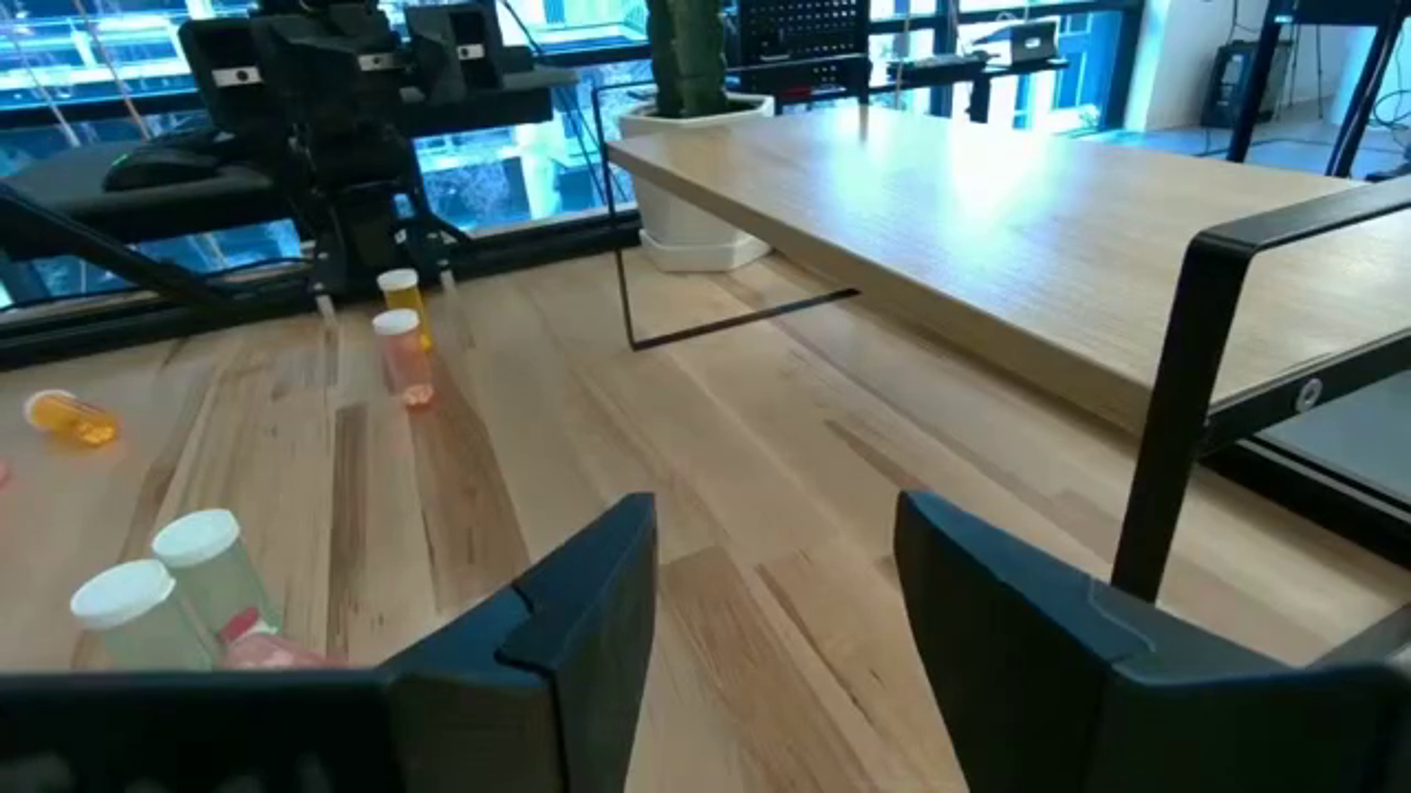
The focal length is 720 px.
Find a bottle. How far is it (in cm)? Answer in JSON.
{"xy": [393, 322], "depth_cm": 44.5}
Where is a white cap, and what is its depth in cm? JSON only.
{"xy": [128, 587], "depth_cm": 24.2}
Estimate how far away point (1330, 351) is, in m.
0.169
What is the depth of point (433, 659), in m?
0.059
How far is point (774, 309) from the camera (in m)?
0.579
